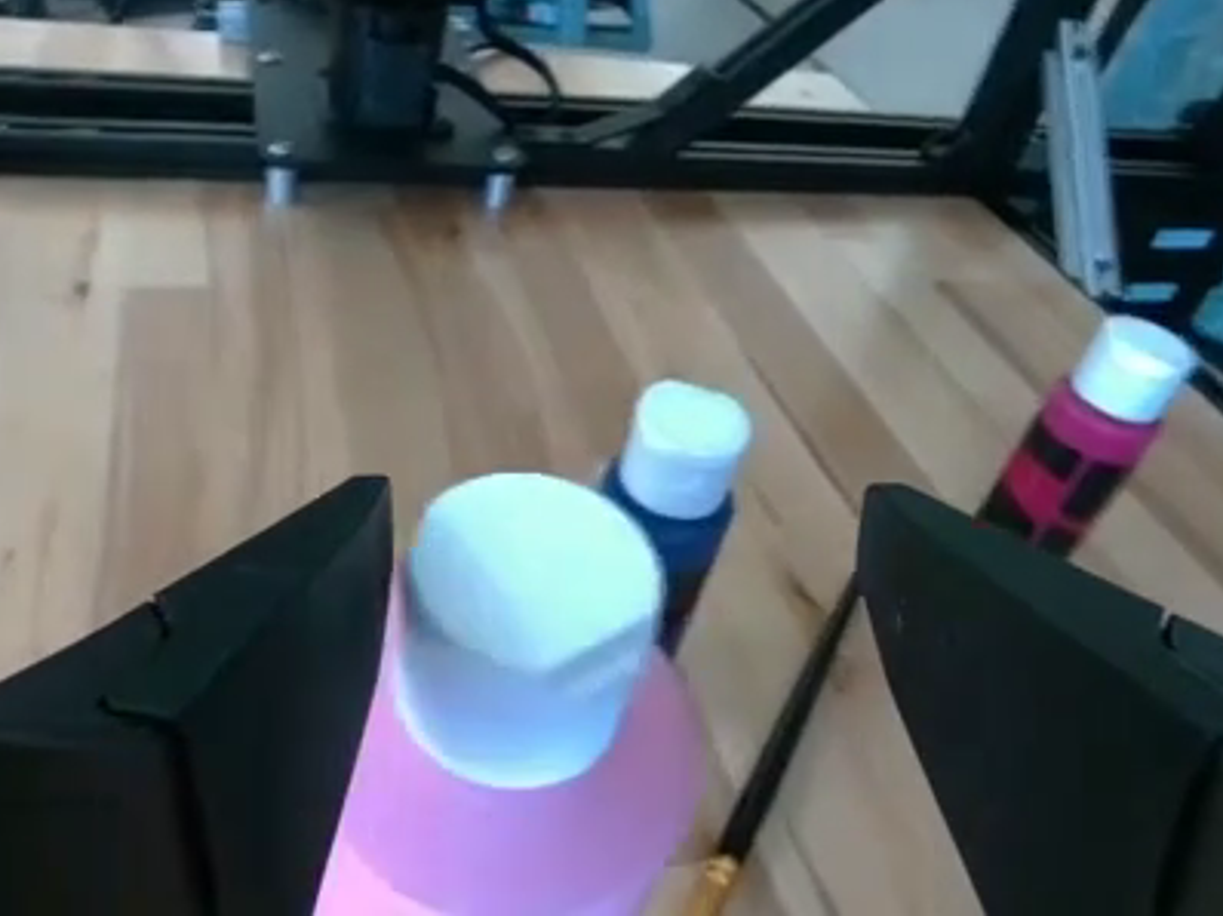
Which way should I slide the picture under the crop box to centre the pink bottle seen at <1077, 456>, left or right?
left
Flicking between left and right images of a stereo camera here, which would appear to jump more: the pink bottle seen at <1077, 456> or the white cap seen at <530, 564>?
the white cap
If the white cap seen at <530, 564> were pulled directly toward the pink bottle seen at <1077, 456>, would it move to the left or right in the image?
right
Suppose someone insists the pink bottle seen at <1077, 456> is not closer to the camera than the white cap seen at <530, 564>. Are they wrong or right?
right
